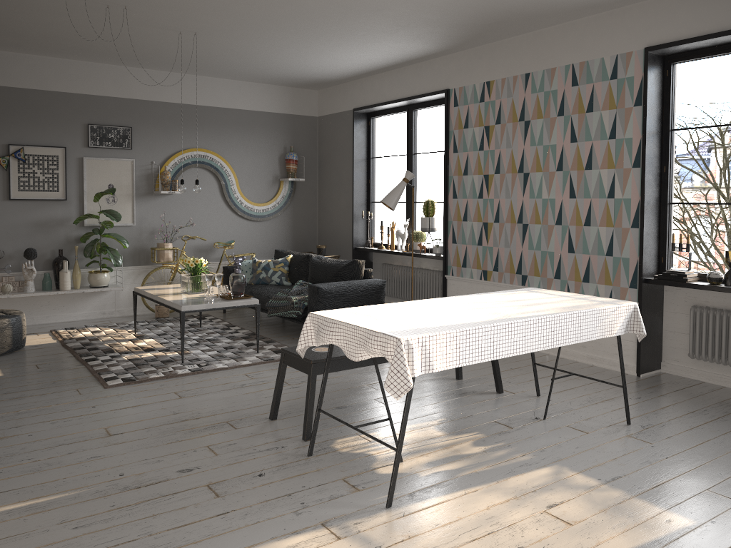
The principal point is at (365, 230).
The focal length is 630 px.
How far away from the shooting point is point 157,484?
3101 mm

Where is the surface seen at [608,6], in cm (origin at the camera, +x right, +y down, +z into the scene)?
(198, -183, 514)

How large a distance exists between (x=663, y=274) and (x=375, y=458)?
288 centimetres

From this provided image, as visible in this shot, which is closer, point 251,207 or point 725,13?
point 725,13

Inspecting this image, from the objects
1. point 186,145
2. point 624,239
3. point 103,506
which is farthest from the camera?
point 186,145

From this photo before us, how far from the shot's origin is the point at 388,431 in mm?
3836

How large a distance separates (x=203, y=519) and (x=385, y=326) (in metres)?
1.17

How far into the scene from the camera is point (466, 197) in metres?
6.68

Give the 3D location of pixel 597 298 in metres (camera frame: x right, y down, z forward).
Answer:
(1.48, 0.43, 4.03)

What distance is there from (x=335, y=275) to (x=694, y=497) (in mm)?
4218

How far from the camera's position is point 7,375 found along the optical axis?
500 centimetres

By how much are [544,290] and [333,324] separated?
1810 millimetres

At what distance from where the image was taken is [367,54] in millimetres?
6878

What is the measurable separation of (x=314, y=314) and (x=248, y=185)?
17.7ft

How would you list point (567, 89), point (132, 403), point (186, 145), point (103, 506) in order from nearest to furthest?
point (103, 506) → point (132, 403) → point (567, 89) → point (186, 145)

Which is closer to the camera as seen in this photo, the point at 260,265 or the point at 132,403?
the point at 132,403

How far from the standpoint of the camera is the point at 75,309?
734cm

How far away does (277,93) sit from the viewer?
28.6ft

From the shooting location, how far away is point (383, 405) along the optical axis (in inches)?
170

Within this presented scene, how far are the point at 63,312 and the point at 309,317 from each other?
4.99 m

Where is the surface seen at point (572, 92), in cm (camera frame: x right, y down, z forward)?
(183, -122, 558)

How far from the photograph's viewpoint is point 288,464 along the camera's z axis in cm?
333
